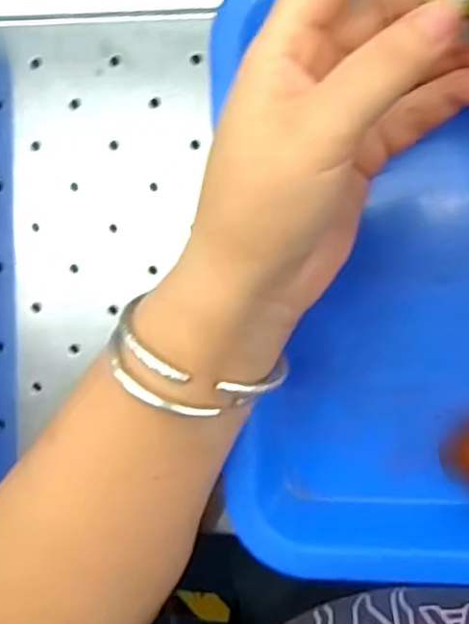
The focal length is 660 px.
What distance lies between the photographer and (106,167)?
313 mm

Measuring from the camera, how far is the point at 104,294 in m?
0.319

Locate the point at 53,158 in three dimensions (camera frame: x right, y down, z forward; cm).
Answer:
(-8.8, -7.5, 31.7)

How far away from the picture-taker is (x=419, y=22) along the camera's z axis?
190 mm

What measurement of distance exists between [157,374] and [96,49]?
17.0cm

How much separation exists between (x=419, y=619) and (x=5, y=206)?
0.899 ft

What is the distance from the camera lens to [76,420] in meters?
0.258

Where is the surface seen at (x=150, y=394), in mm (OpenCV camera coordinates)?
(-30, 28, 231)

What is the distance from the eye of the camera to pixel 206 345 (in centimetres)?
22.5

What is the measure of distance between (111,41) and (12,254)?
0.125 m

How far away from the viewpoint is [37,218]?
0.320 metres

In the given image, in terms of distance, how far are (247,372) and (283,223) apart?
0.064 m

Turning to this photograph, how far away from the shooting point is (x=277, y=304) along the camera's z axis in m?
0.226

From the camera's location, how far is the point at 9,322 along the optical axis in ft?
1.168

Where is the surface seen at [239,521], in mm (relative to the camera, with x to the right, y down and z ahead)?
(2, 89, 286)

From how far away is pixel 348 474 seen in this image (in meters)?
0.306

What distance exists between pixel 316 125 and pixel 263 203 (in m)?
0.028

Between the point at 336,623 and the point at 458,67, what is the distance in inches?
8.24
